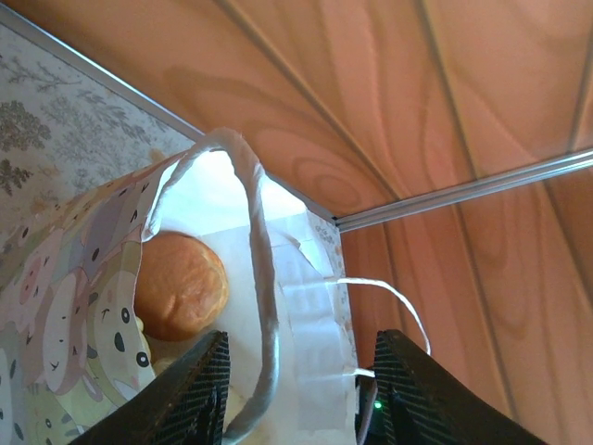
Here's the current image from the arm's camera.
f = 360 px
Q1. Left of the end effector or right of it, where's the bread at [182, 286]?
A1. Left.

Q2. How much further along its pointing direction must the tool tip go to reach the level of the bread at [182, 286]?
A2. Roughly 6.4 in.

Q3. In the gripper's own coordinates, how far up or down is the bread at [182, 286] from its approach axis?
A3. Down by 4.0 in.

